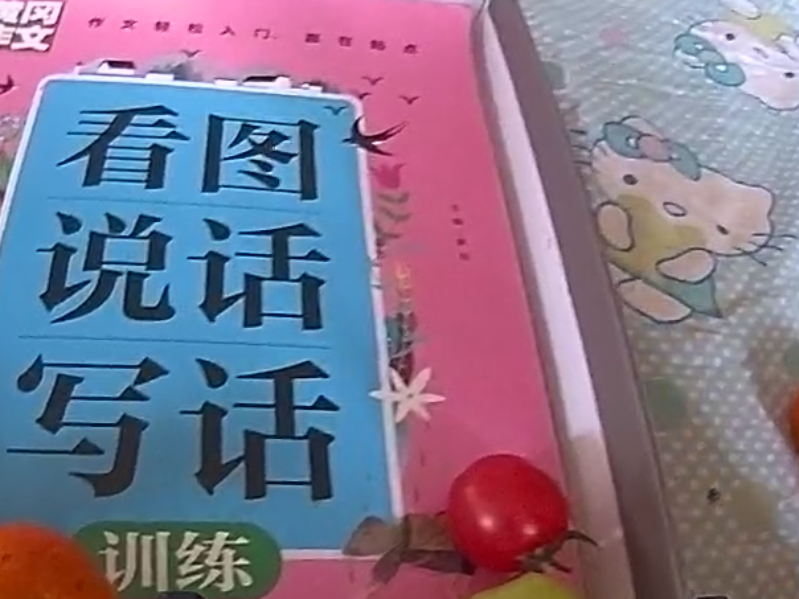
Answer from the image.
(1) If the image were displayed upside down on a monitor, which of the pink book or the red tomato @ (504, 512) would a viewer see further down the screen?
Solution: the pink book
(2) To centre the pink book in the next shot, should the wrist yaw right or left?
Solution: left
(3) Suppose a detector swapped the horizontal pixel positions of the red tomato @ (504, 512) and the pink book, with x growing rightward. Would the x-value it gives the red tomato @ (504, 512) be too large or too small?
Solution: too small
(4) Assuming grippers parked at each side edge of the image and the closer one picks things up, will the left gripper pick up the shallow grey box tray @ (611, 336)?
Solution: no
